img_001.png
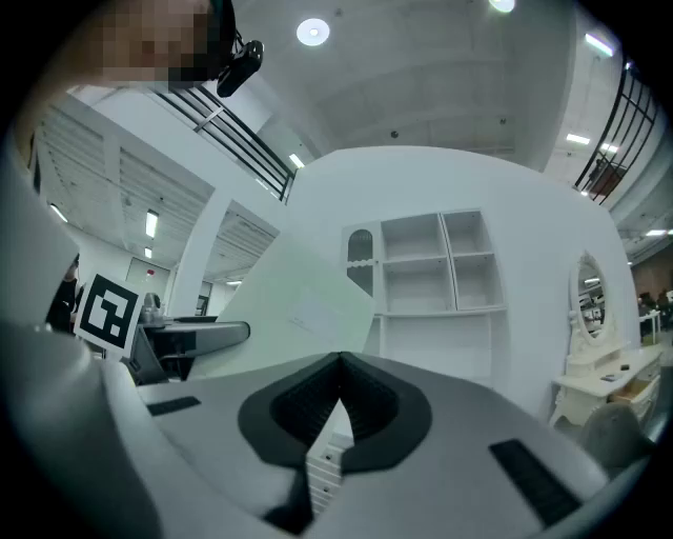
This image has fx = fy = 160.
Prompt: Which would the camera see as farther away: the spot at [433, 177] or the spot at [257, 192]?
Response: the spot at [257, 192]

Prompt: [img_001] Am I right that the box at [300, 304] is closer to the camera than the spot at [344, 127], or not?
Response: yes

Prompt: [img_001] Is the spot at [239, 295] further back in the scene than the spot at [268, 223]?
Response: no

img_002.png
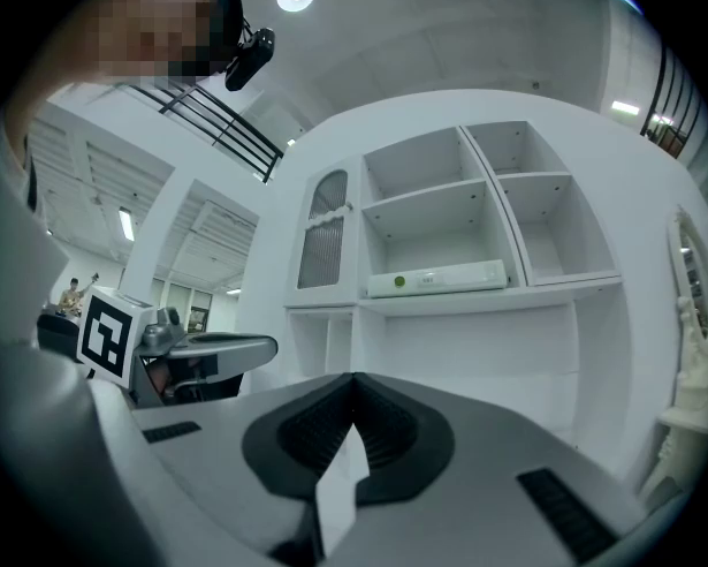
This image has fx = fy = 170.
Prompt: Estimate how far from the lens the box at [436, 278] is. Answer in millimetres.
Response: 367 millimeters

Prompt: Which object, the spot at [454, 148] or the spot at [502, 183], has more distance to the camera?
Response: the spot at [454, 148]

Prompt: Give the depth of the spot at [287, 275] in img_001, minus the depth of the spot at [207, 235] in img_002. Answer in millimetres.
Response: -1973 millimeters

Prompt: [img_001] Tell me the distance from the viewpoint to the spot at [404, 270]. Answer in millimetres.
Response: 1060 millimeters

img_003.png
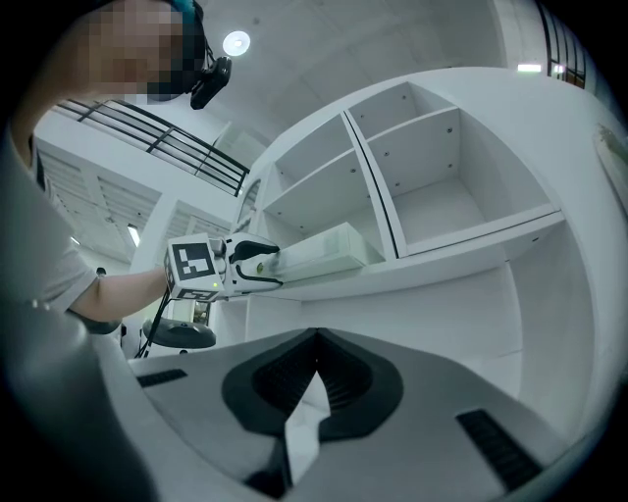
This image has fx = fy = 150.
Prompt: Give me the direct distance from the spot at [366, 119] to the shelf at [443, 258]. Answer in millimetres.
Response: 619 millimeters

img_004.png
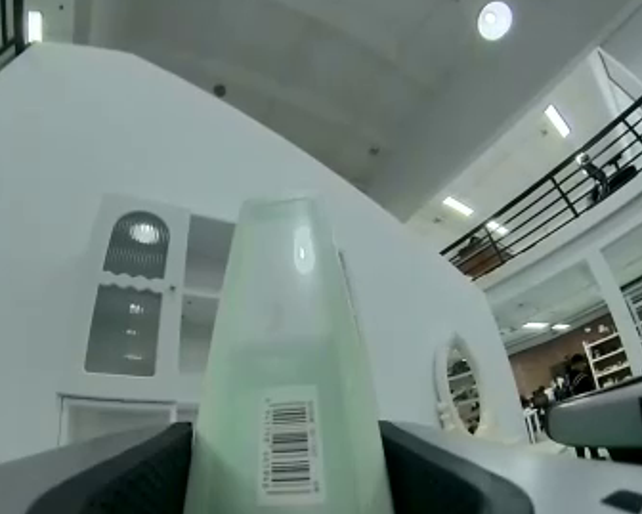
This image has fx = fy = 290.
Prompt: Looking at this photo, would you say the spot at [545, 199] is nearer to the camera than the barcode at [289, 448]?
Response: no

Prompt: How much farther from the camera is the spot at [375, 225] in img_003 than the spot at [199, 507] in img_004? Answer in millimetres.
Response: 417 millimeters

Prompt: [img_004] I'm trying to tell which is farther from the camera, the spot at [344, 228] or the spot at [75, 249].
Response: the spot at [344, 228]

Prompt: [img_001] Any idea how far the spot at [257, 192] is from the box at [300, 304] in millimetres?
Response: 2109 millimeters

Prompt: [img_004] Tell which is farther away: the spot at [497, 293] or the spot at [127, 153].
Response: the spot at [497, 293]

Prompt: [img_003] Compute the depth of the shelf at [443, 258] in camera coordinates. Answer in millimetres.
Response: 161 millimeters

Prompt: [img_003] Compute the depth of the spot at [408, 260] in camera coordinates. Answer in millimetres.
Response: 189 millimeters

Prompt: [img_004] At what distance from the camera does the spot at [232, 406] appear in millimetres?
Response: 94 millimeters

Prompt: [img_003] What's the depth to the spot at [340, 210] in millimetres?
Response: 553 millimeters

